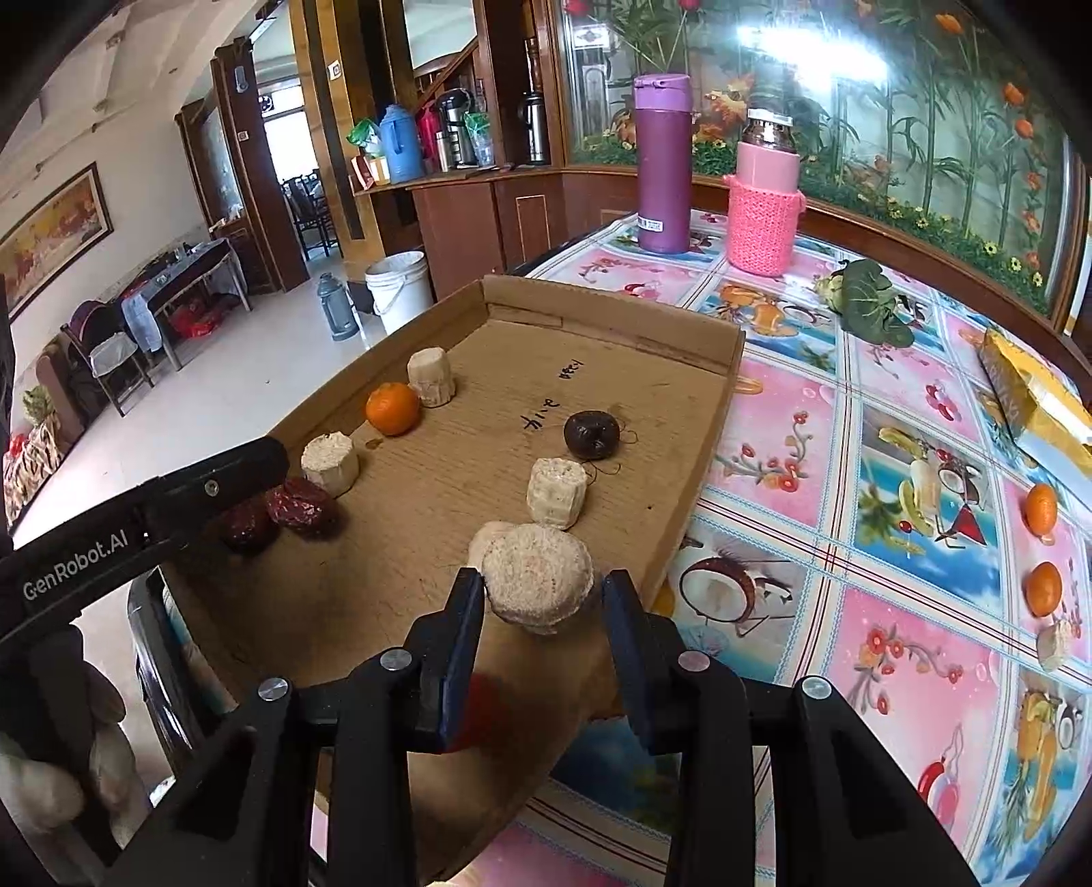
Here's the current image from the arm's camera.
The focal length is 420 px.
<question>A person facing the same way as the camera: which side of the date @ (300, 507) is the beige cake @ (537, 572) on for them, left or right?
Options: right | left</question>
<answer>right</answer>
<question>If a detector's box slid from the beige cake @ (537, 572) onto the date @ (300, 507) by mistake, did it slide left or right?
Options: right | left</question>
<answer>left</answer>
